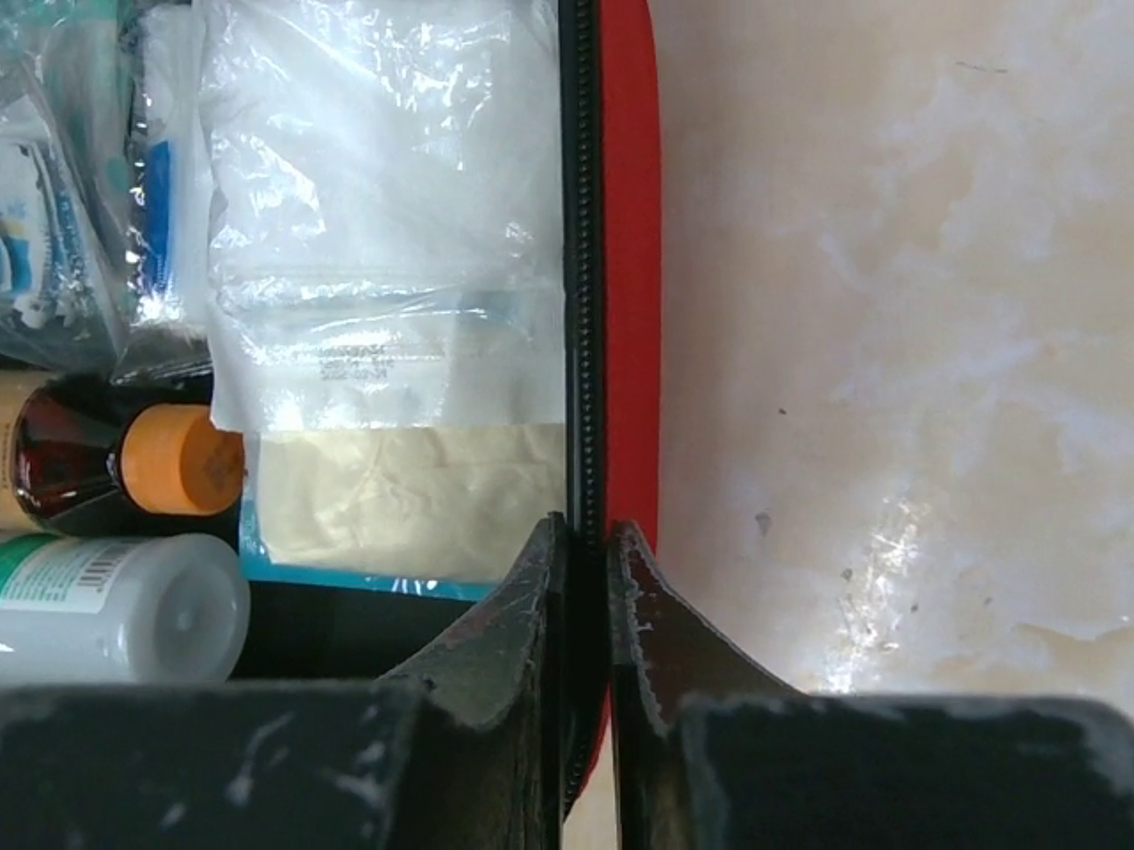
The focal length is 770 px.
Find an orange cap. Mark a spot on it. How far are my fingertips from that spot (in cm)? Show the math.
Where the fingertips would meet: at (593, 536), depth ≈ 14.9 cm
Orange cap: at (183, 455), depth ≈ 18.9 cm
Forward = object depth − fingertip depth = 18.9 − 14.9 = 4.0 cm
Right of the fingertips ≈ -10.3 cm
Down from the fingertips ≈ -1.4 cm
Straight-line distance = √(forward² + right² + down²) = √(4.0² + (-10.3)² + (-1.4)²) = 11.1 cm
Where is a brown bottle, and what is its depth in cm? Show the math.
Location: (0, 450)
Opposite edges: (44, 528), (56, 378)
Span in the image = √((56 − 44)² + (528 − 378)²) = 150 px
Real span ≈ 3.8 cm
Distance = focal length × real span / span in the image = 770 × 3.8 / 150 = 19.5 cm
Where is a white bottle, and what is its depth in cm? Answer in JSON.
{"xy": [41, 610], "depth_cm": 18.4}
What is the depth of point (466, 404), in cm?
18.0
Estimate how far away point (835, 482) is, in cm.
20.3
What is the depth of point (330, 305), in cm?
17.8
